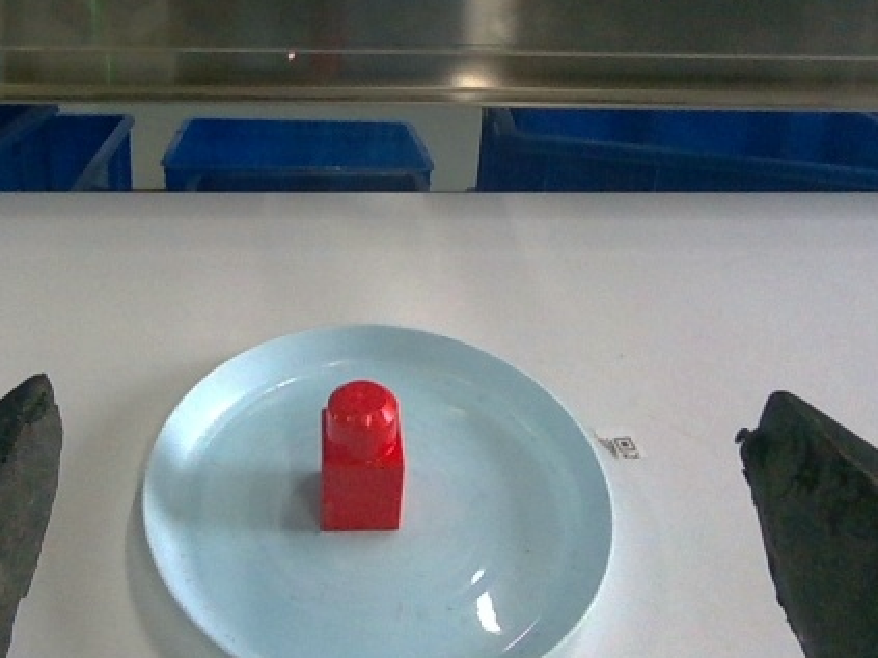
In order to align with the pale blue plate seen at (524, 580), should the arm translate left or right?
Going by the photo, right.
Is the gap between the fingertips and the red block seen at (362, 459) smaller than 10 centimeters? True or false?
false
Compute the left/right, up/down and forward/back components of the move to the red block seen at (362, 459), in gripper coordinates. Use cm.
You'd move 0.1 centimeters left, 16.2 centimeters down and 14.5 centimeters forward.
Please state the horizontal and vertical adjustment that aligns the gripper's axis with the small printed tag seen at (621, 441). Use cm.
Move 11.8 centimeters right and 20.6 centimeters down.
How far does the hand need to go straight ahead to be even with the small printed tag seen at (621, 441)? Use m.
Roughly 0.200 meters ahead of the tips.
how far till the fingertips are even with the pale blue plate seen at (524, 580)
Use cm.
Close to 12.2 centimeters.
